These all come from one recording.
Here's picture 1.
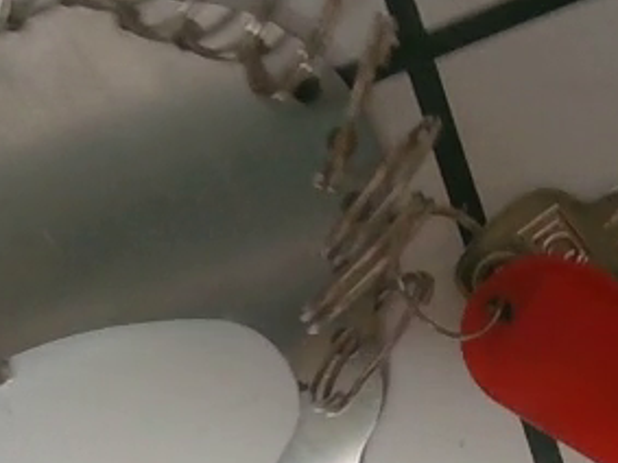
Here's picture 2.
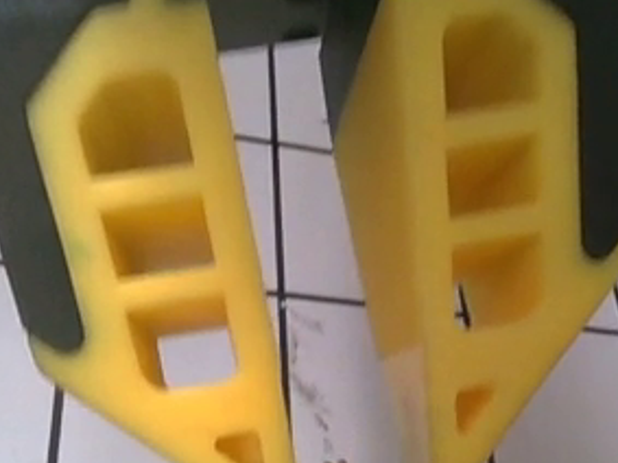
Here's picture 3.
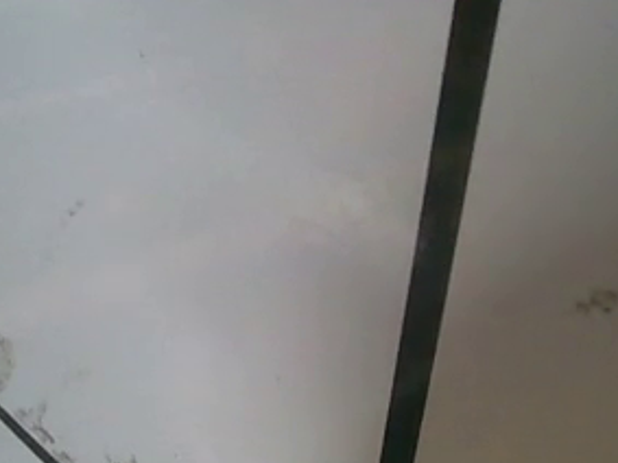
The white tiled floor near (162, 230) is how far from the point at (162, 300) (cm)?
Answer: 0.9 centimeters
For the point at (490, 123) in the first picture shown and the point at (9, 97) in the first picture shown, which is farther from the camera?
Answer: The point at (9, 97) in the first picture shown
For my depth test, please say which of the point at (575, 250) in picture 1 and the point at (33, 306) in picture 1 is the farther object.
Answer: The point at (33, 306) in picture 1
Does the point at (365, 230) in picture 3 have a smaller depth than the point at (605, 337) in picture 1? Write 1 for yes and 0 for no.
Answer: 1
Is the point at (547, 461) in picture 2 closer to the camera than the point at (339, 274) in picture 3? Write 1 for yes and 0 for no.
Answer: 0
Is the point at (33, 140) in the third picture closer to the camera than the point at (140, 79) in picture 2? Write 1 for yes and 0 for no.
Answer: 0
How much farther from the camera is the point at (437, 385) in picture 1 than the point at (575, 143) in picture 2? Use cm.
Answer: 2.6 centimeters
